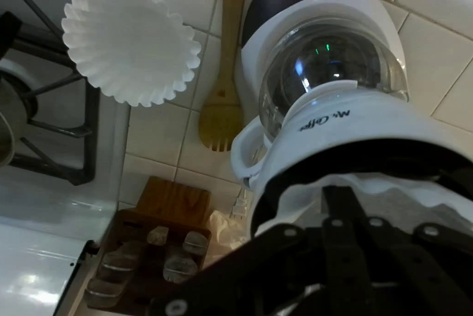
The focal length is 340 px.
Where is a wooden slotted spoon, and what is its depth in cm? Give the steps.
Pixel: (222, 110)
Edge pixels: (221, 28), (221, 152)
Apparent size = 152 - 28 = 124 px
Physical size ≈ 18.4 cm
Distance from the camera = focal length · physical size / apparent size = 340 · 18.4 / 124 = 50.5 cm
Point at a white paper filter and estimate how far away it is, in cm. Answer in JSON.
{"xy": [409, 202], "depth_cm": 15.6}
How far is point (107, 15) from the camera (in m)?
0.415
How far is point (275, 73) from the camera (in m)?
0.353
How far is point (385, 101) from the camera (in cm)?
19.8
